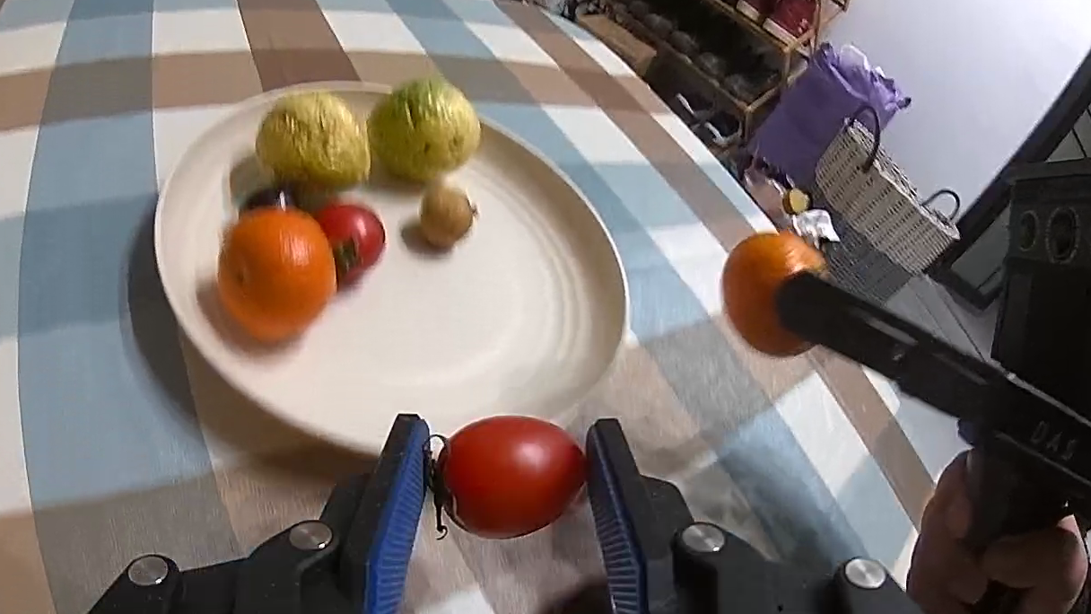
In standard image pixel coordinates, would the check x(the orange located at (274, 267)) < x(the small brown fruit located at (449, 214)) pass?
yes
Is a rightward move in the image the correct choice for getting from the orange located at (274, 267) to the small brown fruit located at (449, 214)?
yes
